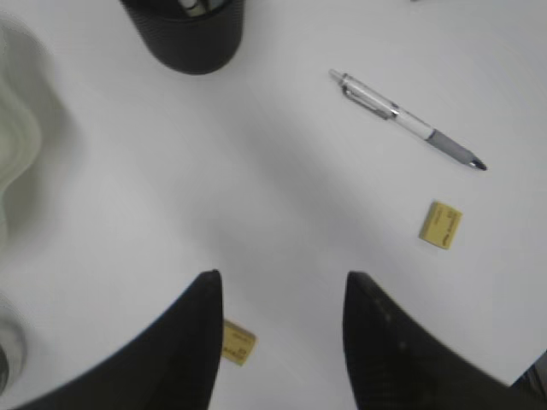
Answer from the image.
1. How far is the loose pen at (409, 124) away from the spot at pixel (8, 222)? No need to be exact.
about 308 mm
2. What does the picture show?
A white tabletop seen from above with a pen, two small yellowish rectangular pieces, a black cup and some pale items at the left edge, with dark gripper fingers at the bottom.
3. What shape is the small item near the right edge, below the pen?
It is a small rectangle.
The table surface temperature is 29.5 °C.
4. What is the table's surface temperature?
29.5 °C
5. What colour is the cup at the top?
Black
